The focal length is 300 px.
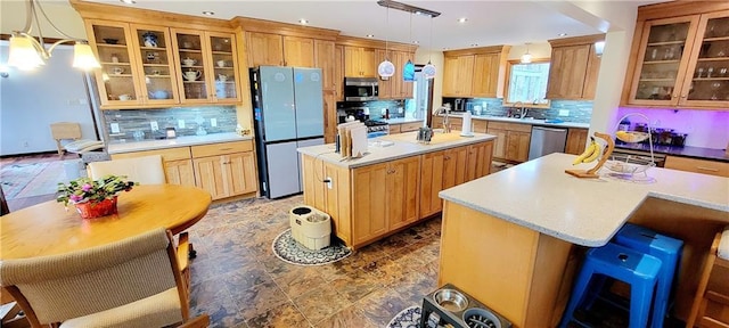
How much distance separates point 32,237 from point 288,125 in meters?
2.74

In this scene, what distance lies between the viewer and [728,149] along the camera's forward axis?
3088 millimetres

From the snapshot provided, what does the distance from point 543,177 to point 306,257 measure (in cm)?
199

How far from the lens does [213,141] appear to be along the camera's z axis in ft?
12.2

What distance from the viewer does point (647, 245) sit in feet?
5.49

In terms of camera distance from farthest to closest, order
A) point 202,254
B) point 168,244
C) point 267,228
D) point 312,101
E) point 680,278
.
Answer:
point 312,101
point 267,228
point 202,254
point 680,278
point 168,244

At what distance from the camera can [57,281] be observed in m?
1.10

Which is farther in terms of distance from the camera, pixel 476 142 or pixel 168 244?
pixel 476 142

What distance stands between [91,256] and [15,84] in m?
8.49

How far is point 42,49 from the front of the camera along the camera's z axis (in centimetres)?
190

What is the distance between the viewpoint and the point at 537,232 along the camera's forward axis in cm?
140

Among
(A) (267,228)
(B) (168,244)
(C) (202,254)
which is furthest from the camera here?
(A) (267,228)

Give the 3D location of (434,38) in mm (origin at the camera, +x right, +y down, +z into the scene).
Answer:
(1174, -2109, 5090)

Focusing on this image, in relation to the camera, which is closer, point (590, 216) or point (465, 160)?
point (590, 216)

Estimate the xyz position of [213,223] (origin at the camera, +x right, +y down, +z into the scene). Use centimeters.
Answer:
(-169, 67, 341)

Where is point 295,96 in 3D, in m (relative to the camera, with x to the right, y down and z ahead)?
(-0.91, -0.89, 3.99)

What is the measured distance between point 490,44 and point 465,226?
5.19m

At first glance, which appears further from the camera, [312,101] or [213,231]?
[312,101]

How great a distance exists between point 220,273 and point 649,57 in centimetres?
484

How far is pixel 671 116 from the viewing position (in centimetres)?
351

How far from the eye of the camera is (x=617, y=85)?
336 centimetres

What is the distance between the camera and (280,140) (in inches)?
158

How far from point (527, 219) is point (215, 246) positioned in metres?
2.70
